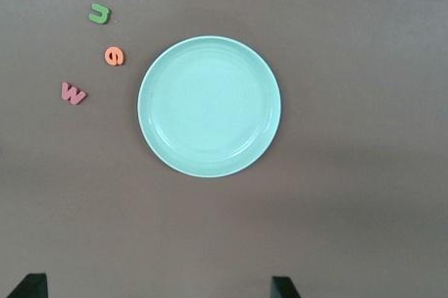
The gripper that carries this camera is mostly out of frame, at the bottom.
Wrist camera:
Measured sideways from the fingers, the position of the plate near column 210, row 98 is 47 millimeters to the right.
In the tool frame, the up-or-down offset from the tool line to the plate near column 210, row 98 is 84 millimeters up.
The approach depth from the fingertips to the plate near column 210, row 98 is about 391 millimeters.
